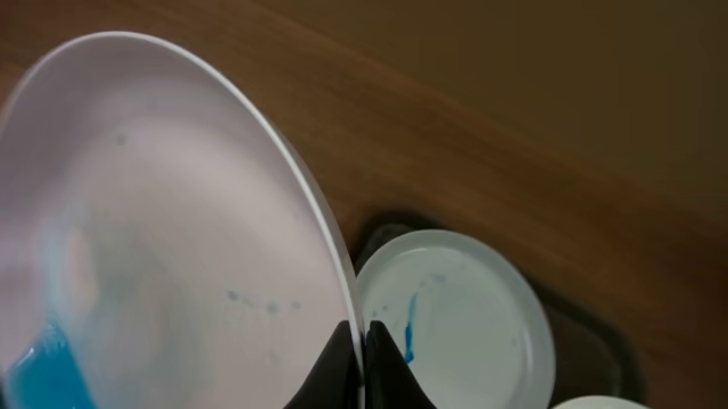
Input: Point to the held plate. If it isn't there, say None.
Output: column 171, row 250
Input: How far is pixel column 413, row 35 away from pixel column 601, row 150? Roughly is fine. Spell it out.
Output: twenty-nine centimetres
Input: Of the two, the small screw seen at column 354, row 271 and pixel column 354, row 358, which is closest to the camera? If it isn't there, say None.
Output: None
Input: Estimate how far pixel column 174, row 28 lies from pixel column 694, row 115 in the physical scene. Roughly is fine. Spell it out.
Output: sixty-one centimetres
